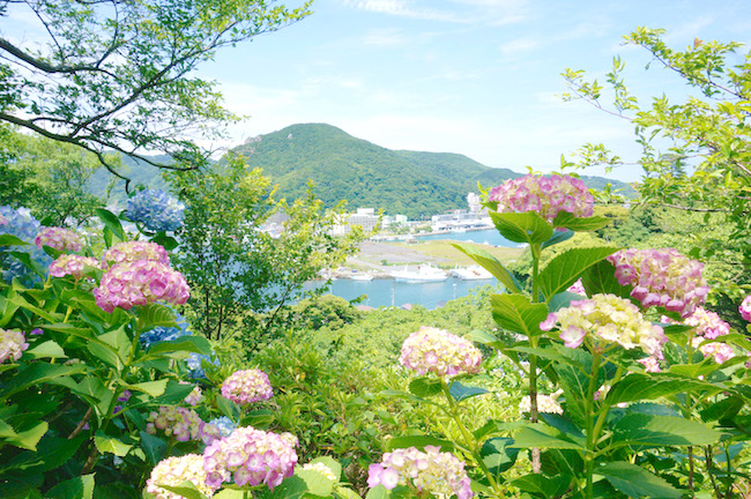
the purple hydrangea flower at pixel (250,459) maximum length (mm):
151
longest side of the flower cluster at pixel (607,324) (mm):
164
